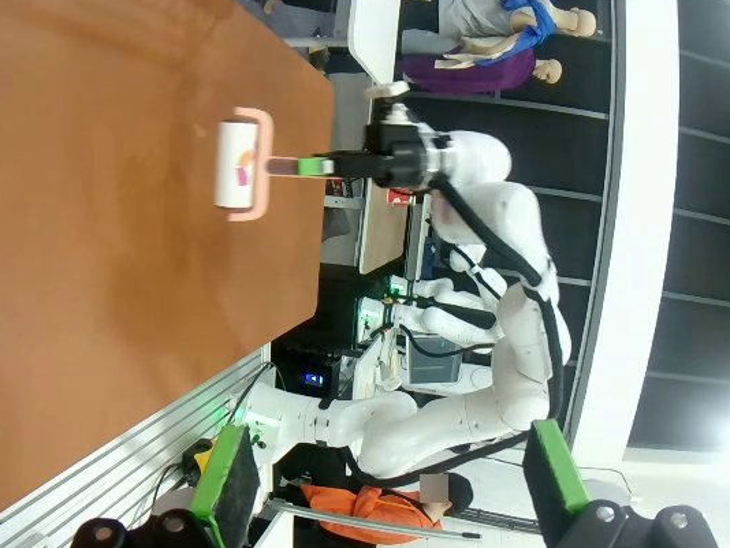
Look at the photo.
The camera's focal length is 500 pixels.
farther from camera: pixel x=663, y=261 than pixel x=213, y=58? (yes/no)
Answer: Yes.
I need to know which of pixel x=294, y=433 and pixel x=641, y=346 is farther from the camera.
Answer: Pixel x=641, y=346, it's more distant.
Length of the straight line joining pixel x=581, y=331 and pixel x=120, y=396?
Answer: My estimate is 327.6 cm.
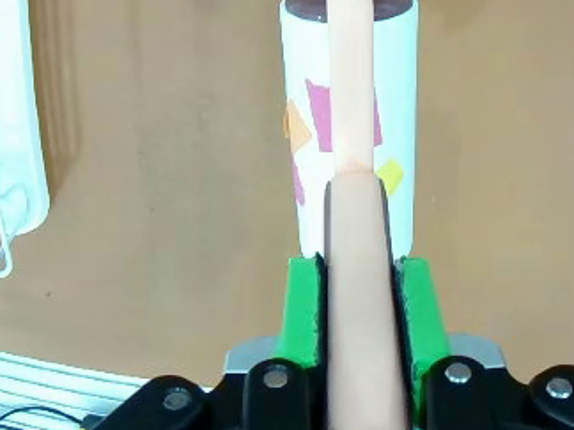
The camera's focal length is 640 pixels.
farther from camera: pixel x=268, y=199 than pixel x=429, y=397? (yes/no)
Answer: Yes.
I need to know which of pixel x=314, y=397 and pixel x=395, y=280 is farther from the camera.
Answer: Pixel x=395, y=280, it's more distant.
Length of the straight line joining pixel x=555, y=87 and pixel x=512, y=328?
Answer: My estimate is 18.1 cm.
